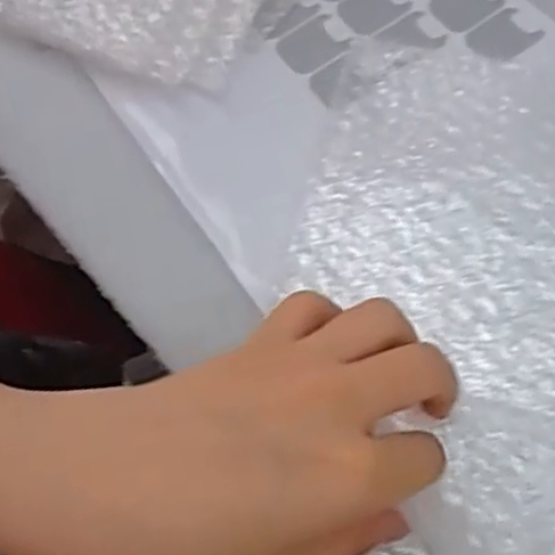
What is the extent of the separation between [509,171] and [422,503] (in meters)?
0.135

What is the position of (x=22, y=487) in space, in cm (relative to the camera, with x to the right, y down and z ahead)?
(-7.2, 5.8, 23.3)

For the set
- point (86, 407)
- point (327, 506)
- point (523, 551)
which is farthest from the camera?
point (523, 551)

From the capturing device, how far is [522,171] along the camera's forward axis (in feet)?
1.051

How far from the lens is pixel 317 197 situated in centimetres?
32.7

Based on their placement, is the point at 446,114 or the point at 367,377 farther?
the point at 446,114

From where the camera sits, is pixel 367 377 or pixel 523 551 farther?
pixel 523 551

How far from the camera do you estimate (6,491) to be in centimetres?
23.4

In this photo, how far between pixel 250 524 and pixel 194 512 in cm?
1.5

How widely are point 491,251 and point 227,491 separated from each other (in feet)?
0.506

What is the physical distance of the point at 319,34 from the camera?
1.202 ft

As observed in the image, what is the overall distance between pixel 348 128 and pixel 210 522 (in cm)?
18.3

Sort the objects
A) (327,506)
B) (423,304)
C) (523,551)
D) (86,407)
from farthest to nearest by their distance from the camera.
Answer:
(423,304), (523,551), (86,407), (327,506)

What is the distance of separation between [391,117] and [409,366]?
0.130 m

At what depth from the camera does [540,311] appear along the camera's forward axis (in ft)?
1.004

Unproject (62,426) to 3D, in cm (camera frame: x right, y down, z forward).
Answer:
(-6.4, 4.3, 24.2)

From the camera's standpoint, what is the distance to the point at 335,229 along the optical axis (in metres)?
0.322

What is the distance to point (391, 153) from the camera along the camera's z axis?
1.076 ft

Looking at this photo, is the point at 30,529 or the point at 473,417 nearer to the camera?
the point at 30,529

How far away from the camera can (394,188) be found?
0.322 metres

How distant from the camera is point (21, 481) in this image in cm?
23.3

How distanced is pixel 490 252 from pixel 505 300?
0.020 meters

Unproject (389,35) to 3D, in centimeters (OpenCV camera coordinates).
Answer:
(5.4, -11.6, 36.1)
